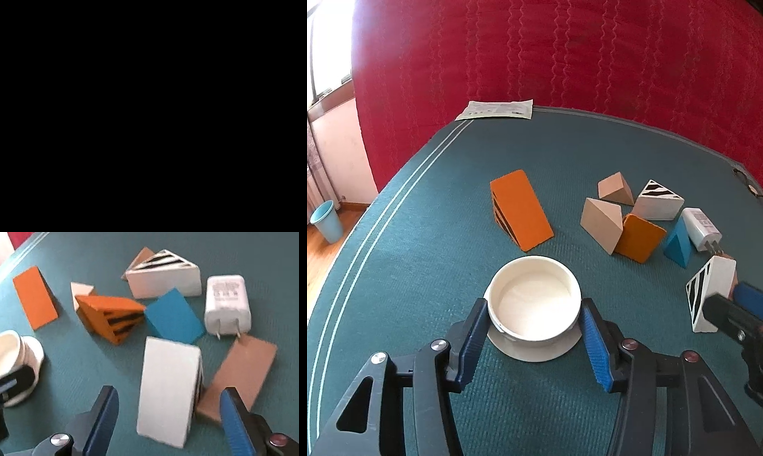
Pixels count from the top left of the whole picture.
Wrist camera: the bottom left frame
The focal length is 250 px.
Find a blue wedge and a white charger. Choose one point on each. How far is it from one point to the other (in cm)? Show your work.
Blue wedge: at (175, 316), depth ~ 17.2 cm
White charger: at (227, 304), depth ~ 16.1 cm
Offset in the image plane ~ 3.5 cm
Depth offset = 17.2 - 16.1 = 1.1 cm
Distance = sqrt(offset in the image plane**2 + depth offset**2) = sqrt(3.5**2 + 1.1**2) = 3.7 cm
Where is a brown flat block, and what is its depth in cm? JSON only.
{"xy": [240, 376], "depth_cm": 13.8}
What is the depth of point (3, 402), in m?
0.125
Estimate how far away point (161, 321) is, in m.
0.169
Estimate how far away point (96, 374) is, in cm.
17.2
